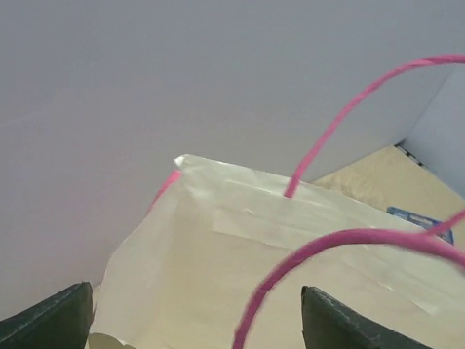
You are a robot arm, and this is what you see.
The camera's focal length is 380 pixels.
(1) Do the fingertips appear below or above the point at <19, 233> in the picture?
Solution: The fingertips appear below the point at <19, 233> in the picture.
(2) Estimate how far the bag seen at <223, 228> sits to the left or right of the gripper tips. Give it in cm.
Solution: Estimate: 1.4 cm right.
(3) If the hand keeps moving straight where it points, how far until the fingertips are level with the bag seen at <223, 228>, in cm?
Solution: Around 8.7 cm forward.
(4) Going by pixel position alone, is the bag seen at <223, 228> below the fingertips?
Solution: No.
